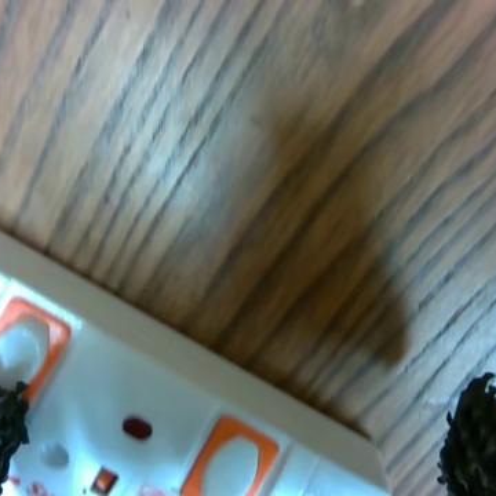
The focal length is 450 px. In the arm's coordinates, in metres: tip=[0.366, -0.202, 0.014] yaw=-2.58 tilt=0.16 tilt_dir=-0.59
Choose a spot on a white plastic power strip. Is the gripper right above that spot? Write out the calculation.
White plastic power strip: at (157, 422)
Spot straight below the gripper: (242, 373)
Offset right in the picture ~ -0.018 m
Offset up in the picture ~ -0.006 m
Picture right, in the arm's axes = (cos(yaw), sin(yaw)) = (cos(-2.58), sin(-2.58)) = (-0.846, -0.533)
Picture up, in the arm's axes = (-sin(yaw), cos(yaw)) = (0.533, -0.846)
Move = offset right * picture right + offset up * picture up = -0.018 * (-0.846, -0.533) + (-0.006) * (0.533, -0.846) = (0.012, 0.015) m
New position = tip + move = (0.366, -0.202) + (0.012, 0.015) = (0.378, -0.187) m
Length of the move = sqrt(0.012**2 + 0.015**2) = 0.019 m
Lined up (within 0.02 m)? 0.019 < 0.02, so yes
